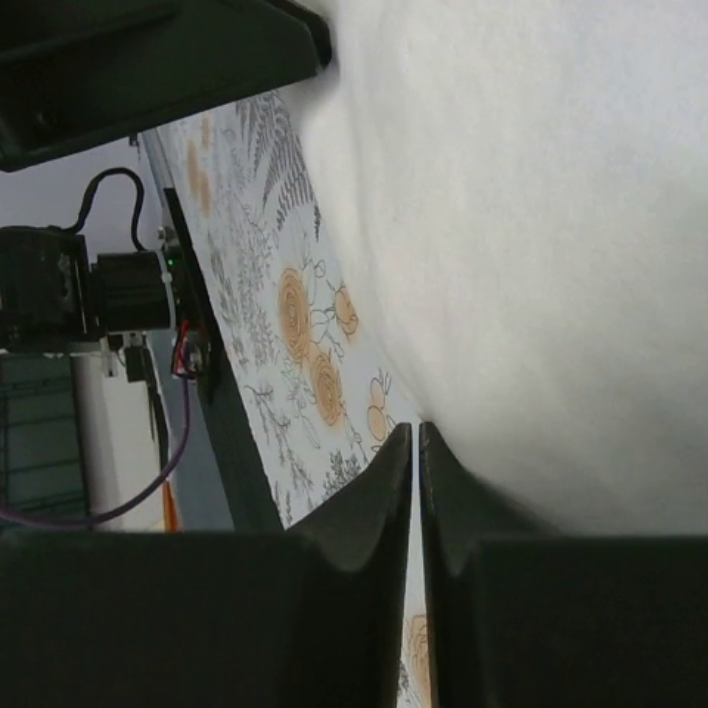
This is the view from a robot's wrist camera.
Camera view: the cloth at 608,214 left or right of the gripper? right
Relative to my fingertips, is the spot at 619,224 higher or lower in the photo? higher
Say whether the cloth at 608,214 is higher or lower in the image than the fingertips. higher
